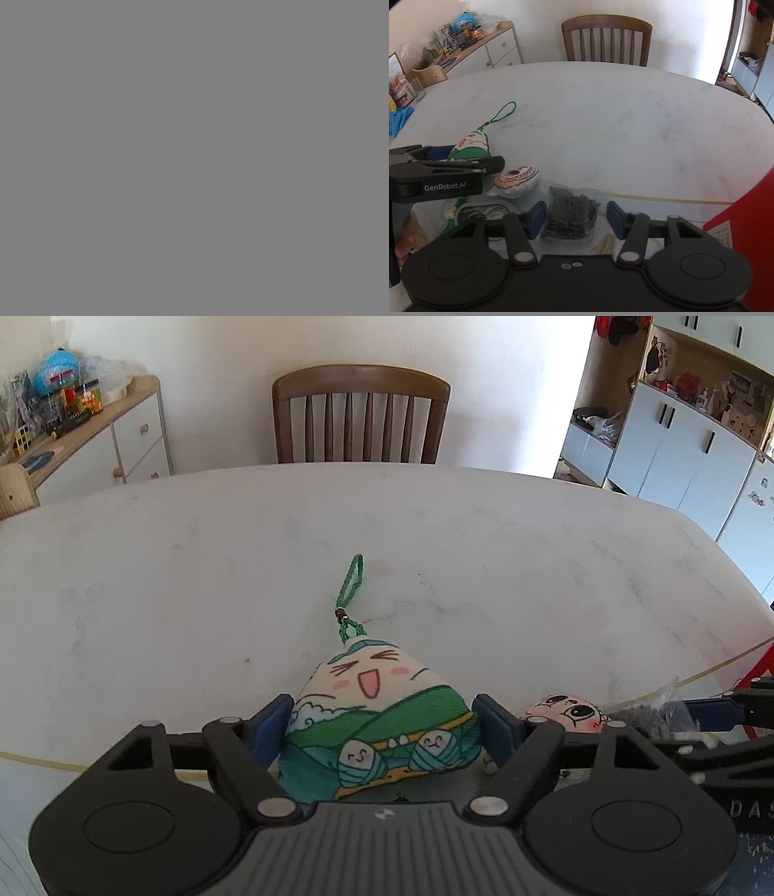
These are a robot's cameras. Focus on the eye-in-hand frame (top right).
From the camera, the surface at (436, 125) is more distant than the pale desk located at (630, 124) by 2 in.
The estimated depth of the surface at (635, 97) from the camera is 10 in.
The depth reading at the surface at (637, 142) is 8 in.
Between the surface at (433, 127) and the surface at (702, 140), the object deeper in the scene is the surface at (433, 127).
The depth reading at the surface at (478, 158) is 6 in.
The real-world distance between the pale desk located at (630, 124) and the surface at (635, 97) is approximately 3 in.
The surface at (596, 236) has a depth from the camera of 6 in.
